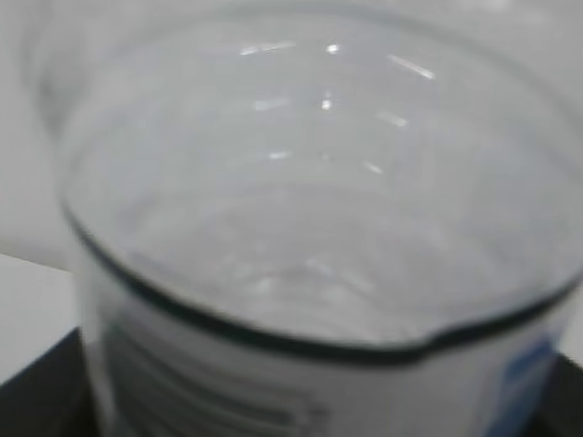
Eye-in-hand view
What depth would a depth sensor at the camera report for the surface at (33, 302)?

Approximately 17.1 in.

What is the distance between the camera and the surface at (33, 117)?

Approximately 16.3 in.

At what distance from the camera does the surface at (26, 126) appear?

Approximately 16.7 in.

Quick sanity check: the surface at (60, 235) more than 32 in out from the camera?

No.

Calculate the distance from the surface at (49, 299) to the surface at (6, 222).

Approximately 3.3 in.

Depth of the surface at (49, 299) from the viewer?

Approximately 17.2 in.

